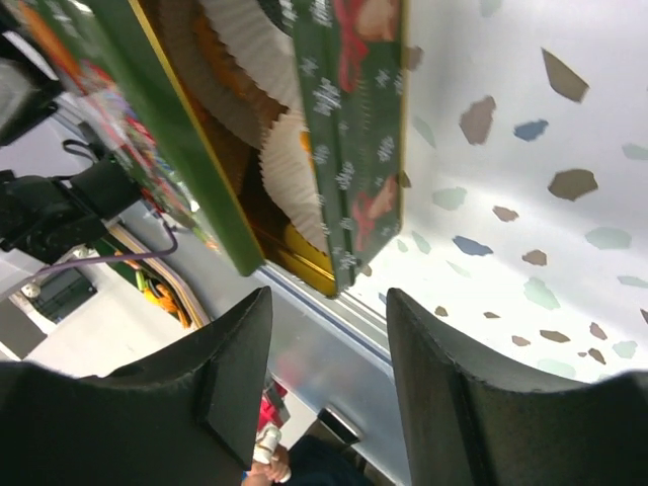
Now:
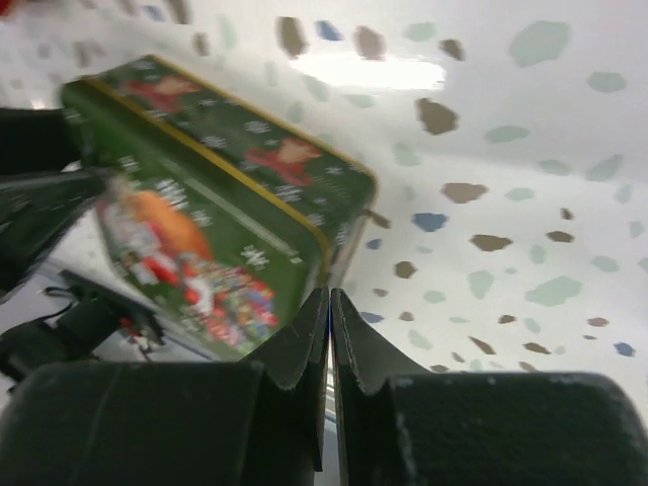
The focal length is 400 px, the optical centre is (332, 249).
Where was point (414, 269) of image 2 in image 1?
[594, 187]
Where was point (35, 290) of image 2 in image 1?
[60, 142]
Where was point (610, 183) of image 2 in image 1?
out of view
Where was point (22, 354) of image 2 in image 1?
[30, 211]
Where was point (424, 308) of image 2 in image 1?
[577, 252]
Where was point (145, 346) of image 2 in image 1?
[170, 223]
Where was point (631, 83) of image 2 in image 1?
out of view
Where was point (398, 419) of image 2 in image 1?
on the gripper
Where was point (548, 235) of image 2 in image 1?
out of view
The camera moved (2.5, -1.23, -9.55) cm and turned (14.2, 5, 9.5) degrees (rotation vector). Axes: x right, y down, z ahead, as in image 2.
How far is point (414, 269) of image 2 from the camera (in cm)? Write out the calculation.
Same point in image 1: (594, 187)
Lens distortion: small
Corrected for the turn = (594, 187) rotated by (-14.2, -5, -9.5) degrees = (538, 250)
Disparity in x = 538 − 414 = 124 px
Pixels from centre = 538 − 332 = 206 px
Depth = (focal length × move right − pixels from centre × move ahead) / disparity = (400 × 2.5 − 206 × (-9.55)) / 124 = (1000 − (-1967.3)) / 124 = 2967.3 / 124 = 23.9 cm
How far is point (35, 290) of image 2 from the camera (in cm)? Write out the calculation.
Same point in image 1: (60, 142)
Lens distortion: small
Corrected for the turn = (60, 142) rotated by (-14.2, -5, -9.5) degrees = (6, 290)
Disparity in x = 6 − 35 = -29 px
Pixels from centre = 6 − 332 = -326 px
Depth = (focal length × move right − pixels from centre × move ahead) / disparity = (400 × 2.5 − (-326) × (-9.55)) / (-29) = (1000 − 3113.3) / (-29) = -2113.3 / (-29) = 72.9 cm
